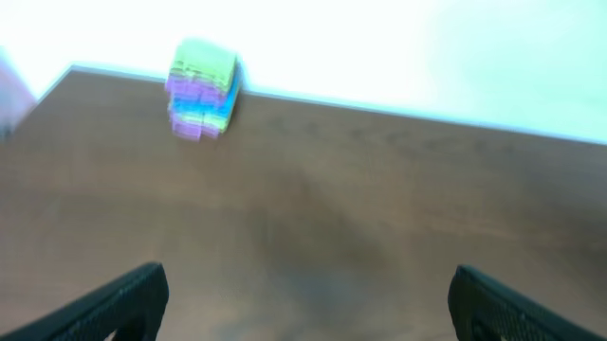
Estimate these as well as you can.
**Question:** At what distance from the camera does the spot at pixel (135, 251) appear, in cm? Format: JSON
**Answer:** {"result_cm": 51.1}

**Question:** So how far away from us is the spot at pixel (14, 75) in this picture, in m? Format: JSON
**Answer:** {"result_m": 0.776}

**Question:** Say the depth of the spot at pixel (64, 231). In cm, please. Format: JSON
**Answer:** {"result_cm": 51.5}

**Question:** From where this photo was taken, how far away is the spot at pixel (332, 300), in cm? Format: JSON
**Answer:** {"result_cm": 50.6}

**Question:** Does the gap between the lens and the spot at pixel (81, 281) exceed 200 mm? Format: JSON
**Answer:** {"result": true}

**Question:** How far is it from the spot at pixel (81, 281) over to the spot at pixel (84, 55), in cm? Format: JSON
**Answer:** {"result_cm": 58.9}

